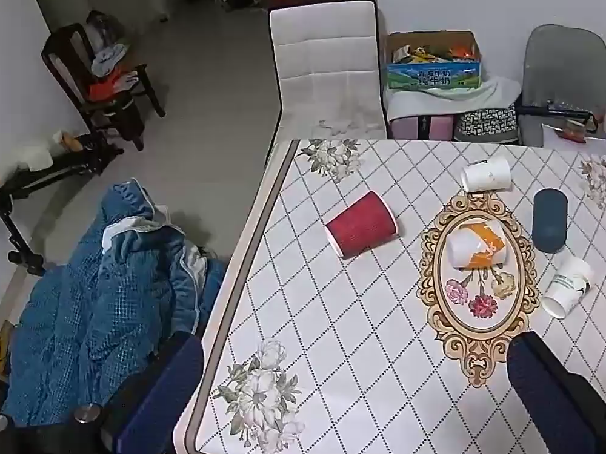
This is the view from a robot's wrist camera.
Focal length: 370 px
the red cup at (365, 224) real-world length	11.4 cm
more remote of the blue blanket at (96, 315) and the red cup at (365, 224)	The blue blanket
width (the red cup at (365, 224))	8.0 cm
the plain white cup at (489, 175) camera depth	69.5 cm
